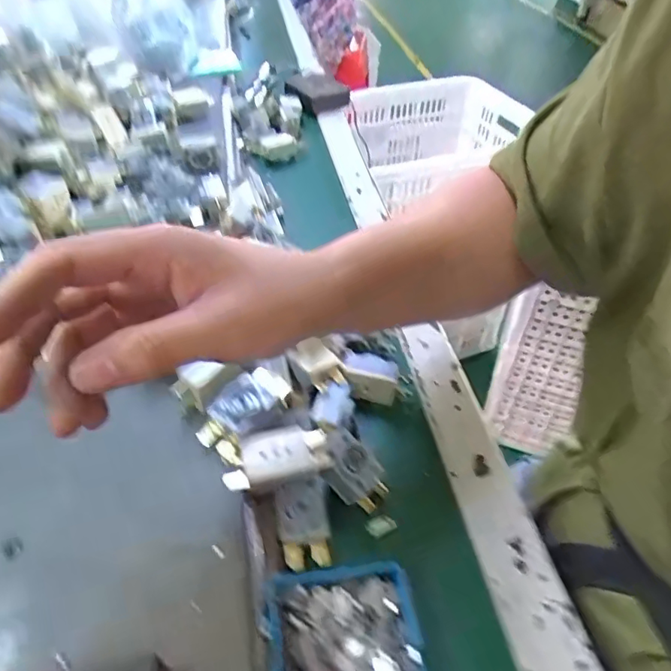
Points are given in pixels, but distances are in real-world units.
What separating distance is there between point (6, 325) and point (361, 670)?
22.3 cm

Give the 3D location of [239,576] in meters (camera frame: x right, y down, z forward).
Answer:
(-0.049, 0.123, 0.272)

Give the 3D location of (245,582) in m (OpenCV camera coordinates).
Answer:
(-0.046, 0.125, 0.270)

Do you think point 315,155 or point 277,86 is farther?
point 277,86

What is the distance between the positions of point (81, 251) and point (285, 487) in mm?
178

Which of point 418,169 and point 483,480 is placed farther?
point 418,169

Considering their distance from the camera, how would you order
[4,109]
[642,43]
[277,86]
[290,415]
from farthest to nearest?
[277,86]
[4,109]
[290,415]
[642,43]

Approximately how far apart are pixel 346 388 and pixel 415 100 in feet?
3.438

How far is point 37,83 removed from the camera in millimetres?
527

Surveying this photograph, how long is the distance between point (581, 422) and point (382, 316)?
0.162 metres

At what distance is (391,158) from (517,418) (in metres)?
0.698

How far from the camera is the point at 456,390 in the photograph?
397mm

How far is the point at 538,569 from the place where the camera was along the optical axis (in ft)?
0.993

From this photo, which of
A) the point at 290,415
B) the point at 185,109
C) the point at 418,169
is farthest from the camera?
the point at 418,169

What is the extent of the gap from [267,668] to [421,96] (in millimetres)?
1228

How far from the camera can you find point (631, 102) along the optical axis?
0.839 ft

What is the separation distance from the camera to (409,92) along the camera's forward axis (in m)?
1.205

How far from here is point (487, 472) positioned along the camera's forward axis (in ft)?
1.141

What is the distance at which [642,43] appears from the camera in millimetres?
243

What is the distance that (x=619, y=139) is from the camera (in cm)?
26.7

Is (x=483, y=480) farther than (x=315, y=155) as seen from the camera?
No

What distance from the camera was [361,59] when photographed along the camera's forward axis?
194.6 centimetres

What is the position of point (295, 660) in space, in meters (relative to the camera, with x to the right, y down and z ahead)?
(-0.019, 0.160, 0.262)
